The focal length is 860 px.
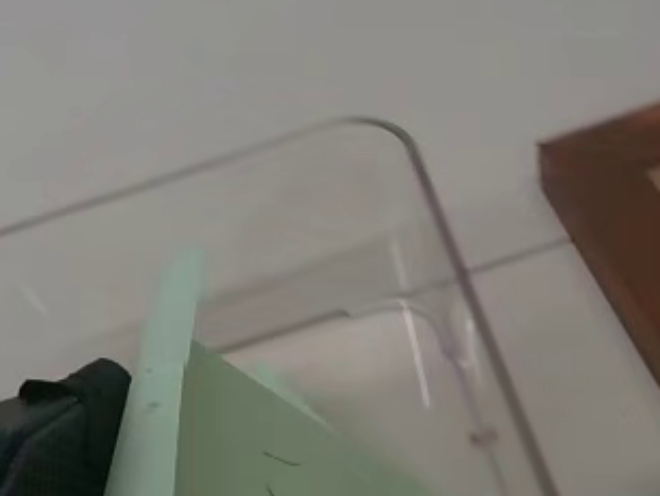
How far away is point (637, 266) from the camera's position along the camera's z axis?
0.597 feet

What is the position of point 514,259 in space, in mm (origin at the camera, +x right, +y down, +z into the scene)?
(43, 3, 200)

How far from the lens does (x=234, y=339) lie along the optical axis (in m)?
0.205

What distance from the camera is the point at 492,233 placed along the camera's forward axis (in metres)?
0.207

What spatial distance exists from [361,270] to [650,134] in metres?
0.076

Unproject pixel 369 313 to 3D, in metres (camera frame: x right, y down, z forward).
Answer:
(0.010, 0.016, 0.203)

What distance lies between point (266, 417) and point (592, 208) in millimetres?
111

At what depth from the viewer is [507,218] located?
20.8cm

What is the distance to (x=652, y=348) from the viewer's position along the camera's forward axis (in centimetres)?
17.1

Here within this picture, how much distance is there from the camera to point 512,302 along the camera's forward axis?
0.636 ft

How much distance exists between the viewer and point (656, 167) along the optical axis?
20.1 centimetres

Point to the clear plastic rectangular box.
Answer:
(395, 212)

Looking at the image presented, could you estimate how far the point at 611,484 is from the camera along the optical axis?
0.160 m
